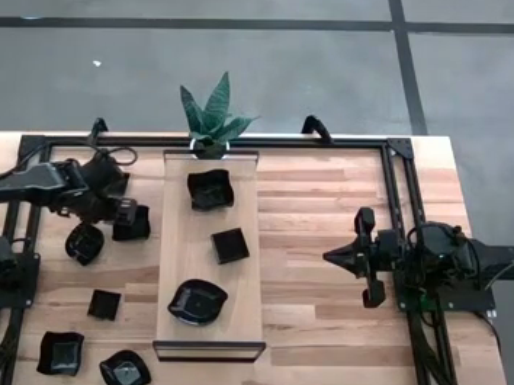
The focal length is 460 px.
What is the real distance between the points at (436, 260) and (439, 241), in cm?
4.8
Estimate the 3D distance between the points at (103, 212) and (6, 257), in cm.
21.1
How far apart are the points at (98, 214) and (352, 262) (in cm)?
52.0
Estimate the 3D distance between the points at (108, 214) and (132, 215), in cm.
6.1
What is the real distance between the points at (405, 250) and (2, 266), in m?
0.772
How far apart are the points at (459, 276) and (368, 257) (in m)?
0.163
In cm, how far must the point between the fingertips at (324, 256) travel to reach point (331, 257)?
1.5
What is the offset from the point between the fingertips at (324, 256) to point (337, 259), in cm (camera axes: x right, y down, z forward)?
2.1, 0.4, -1.3
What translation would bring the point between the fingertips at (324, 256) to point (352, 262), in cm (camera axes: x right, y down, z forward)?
4.6, 0.9, -2.2
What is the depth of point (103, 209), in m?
0.981
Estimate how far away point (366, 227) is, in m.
0.907
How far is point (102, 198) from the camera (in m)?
0.978
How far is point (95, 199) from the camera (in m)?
0.942
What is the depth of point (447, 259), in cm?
82.9
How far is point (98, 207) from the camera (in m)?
0.957
